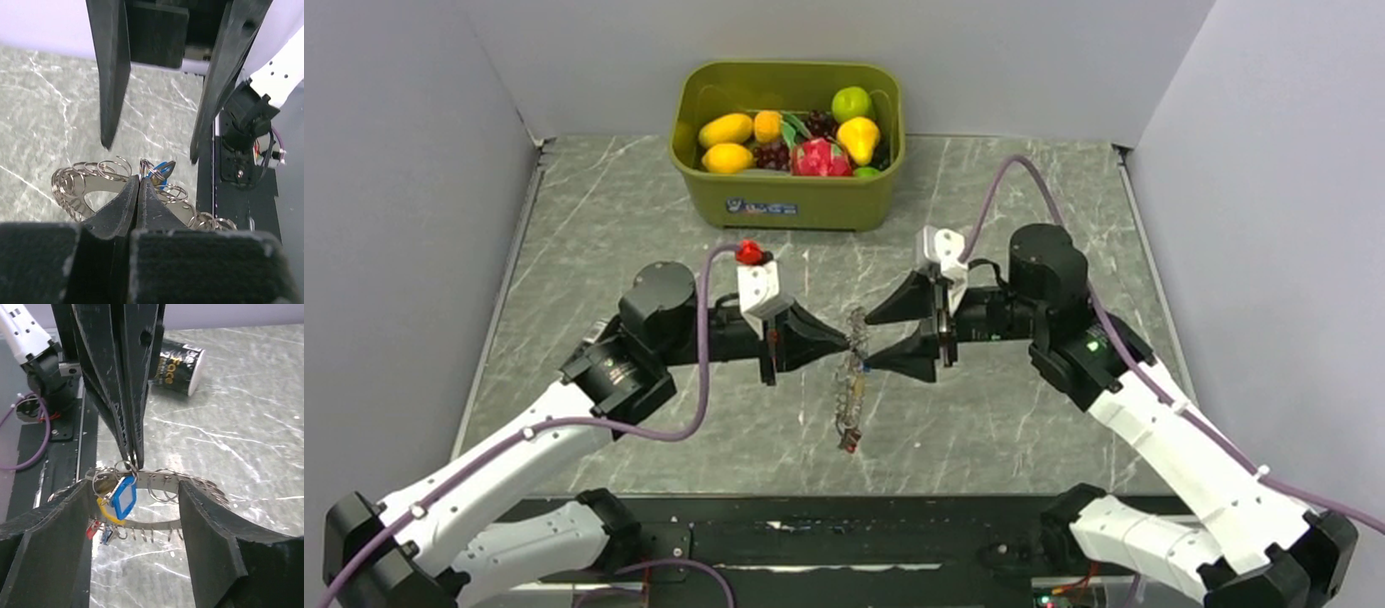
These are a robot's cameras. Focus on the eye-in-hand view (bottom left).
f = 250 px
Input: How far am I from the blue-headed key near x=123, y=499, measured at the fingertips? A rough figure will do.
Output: about 3 centimetres
